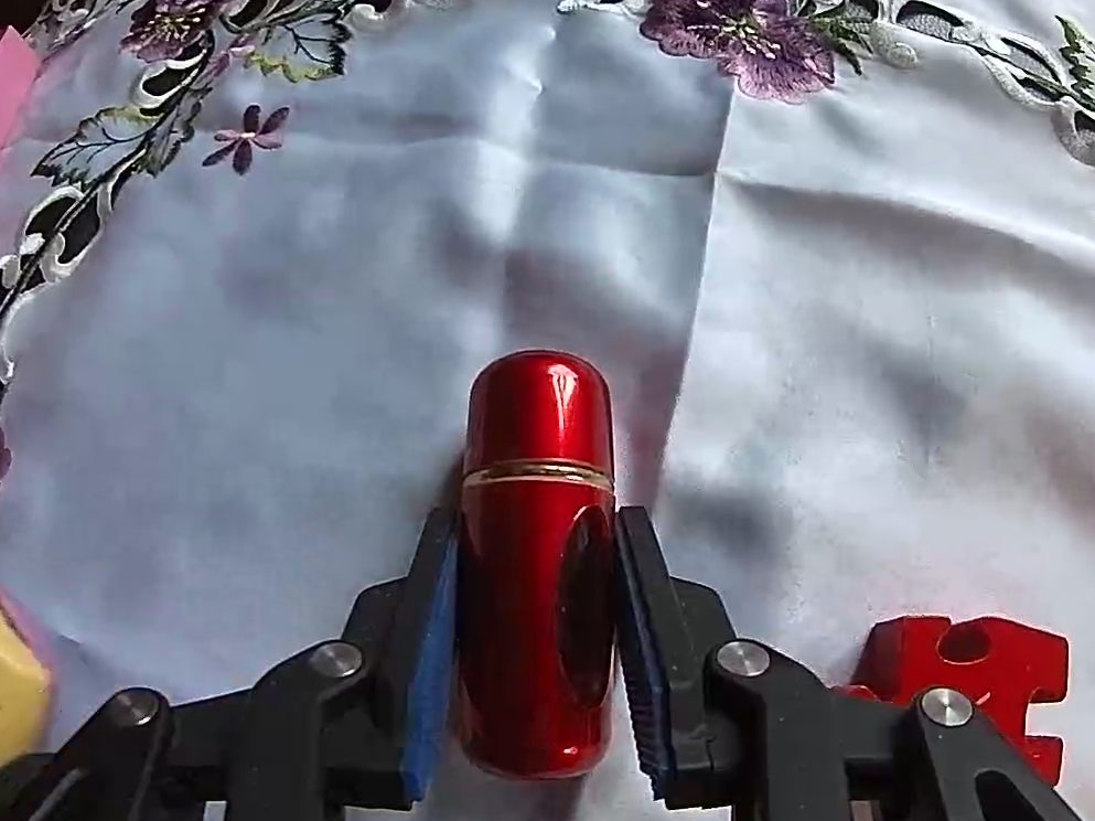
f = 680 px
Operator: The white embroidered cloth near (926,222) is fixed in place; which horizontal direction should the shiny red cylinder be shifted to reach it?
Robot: right
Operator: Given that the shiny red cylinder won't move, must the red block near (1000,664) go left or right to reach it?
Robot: left
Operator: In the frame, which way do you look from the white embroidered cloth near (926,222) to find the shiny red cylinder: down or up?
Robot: down
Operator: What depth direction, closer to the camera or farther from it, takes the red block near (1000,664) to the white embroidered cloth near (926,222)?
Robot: farther
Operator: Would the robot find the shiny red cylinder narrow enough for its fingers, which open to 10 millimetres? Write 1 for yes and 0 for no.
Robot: 0
